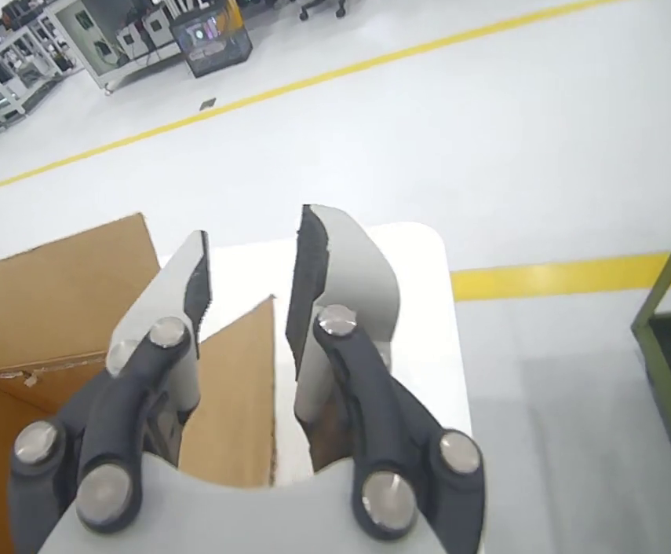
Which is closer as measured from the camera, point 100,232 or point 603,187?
point 100,232

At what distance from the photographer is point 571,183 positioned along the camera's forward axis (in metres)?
1.248

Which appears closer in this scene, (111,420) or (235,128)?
(111,420)

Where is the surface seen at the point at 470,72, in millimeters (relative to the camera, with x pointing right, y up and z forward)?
(595, 899, 1701)

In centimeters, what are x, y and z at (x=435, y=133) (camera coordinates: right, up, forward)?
(39.1, 56.4, 154.0)

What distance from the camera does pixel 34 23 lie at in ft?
11.617

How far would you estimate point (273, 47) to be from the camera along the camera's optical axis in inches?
97.25

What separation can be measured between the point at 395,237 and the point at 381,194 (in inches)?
36.86

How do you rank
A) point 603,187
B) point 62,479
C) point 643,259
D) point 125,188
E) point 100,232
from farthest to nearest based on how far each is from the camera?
point 125,188, point 603,187, point 643,259, point 100,232, point 62,479

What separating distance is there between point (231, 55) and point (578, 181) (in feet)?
7.578

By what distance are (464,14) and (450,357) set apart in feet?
7.361

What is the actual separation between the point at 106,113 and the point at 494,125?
114.41 inches

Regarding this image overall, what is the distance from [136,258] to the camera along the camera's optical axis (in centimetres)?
29.0

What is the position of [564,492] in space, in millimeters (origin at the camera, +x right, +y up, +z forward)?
(448, -424, 843)

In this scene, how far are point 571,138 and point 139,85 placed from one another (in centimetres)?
314.3

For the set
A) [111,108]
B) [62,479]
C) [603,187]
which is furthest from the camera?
[111,108]

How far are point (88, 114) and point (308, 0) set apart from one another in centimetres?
213.7

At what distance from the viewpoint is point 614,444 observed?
868 mm

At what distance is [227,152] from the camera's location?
1.872m

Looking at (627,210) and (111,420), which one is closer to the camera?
(111,420)

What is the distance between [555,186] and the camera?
1257 millimetres

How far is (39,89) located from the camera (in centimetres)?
366.0

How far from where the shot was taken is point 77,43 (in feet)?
8.934
